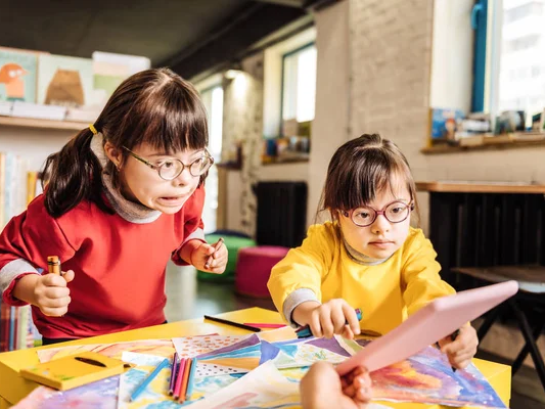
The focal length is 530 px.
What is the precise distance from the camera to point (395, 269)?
1038 mm

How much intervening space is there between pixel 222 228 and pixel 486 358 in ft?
15.7

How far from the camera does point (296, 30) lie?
17.7 ft

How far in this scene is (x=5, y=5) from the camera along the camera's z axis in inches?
246

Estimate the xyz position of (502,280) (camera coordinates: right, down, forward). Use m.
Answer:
(0.83, 0.28, 1.93)

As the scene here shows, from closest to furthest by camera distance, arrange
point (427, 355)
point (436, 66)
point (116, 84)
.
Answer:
point (427, 355) → point (116, 84) → point (436, 66)

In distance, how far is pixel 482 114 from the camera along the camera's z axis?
313cm

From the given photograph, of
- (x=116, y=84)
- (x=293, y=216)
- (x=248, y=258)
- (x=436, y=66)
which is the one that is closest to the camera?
(x=116, y=84)

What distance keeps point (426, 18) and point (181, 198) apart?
117 inches

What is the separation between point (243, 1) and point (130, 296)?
5.13 m

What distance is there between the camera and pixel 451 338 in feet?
2.45

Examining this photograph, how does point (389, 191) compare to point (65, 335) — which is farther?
point (65, 335)

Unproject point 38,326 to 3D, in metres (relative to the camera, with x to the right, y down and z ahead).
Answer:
(-0.51, 0.27, 1.14)

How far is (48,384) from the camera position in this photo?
0.68 meters

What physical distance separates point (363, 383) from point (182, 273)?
4.74 metres

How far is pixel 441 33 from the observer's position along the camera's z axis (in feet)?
11.1

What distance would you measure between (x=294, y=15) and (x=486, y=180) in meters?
2.93

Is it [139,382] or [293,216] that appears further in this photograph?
[293,216]

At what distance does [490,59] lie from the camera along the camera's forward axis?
3388 mm

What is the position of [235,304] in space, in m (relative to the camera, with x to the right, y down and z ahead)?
(-0.26, 0.71, 3.77)

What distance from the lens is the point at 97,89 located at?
264 cm

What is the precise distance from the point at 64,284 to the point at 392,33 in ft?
11.2

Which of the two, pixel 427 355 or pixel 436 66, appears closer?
pixel 427 355
